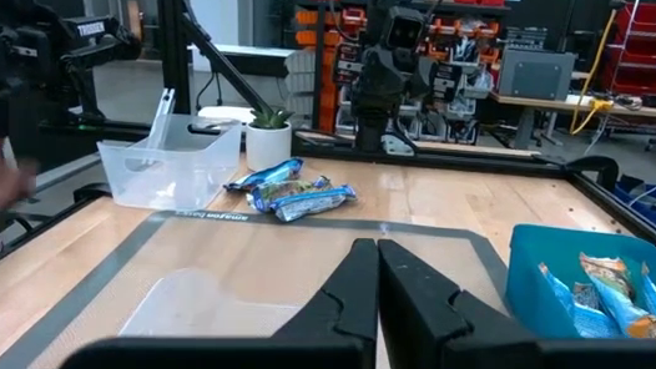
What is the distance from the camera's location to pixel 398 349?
8.0 centimetres

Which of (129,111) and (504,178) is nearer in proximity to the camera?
(504,178)

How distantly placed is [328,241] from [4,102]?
0.550 metres

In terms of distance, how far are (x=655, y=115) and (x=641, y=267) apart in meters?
2.421

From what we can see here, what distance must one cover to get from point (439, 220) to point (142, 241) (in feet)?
1.246

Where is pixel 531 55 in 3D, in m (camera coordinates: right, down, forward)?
(1.099, -0.695, 2.130)

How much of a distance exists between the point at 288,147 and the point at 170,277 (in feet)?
1.121

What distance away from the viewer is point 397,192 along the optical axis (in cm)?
64.0

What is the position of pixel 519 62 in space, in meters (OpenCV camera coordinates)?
(1.041, -0.660, 2.153)

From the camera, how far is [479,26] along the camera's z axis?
2.117 m

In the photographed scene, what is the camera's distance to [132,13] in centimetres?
419.2

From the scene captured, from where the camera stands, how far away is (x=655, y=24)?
3390 mm

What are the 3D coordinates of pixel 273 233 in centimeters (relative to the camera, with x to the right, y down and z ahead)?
(-6.6, 6.0, 49.5)

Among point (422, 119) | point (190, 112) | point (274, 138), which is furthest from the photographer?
point (422, 119)

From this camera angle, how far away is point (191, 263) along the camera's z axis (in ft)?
1.402

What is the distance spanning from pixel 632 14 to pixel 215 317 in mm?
4291

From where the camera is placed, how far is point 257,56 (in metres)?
3.488

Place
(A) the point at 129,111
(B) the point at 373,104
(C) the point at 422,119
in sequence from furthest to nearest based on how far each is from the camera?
(A) the point at 129,111
(C) the point at 422,119
(B) the point at 373,104

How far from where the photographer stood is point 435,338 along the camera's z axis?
0.058 meters

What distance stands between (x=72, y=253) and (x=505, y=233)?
51.9 cm

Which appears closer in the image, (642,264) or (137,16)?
(642,264)

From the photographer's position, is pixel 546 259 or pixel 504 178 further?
pixel 504 178

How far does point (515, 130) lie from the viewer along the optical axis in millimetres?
2798
